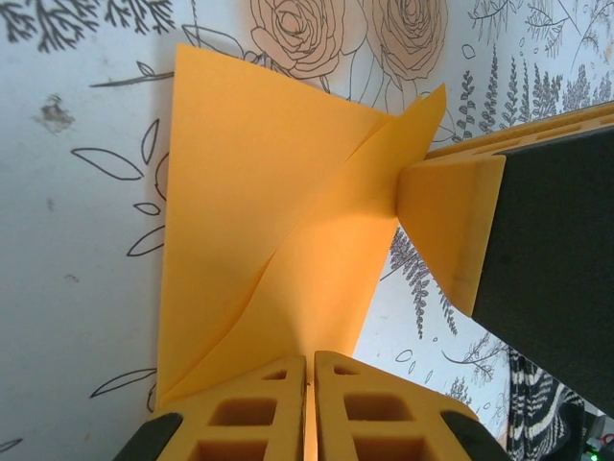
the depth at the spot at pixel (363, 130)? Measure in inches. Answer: About 3.8 in from the camera.
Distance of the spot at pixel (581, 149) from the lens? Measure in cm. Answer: Maybe 5.9 cm.
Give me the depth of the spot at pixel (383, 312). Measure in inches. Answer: The depth is 4.6 in.
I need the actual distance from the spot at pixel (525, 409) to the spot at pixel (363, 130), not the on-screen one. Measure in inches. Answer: 8.4 in
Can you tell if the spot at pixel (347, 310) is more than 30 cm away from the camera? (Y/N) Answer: N
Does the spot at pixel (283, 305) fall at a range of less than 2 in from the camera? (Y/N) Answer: N
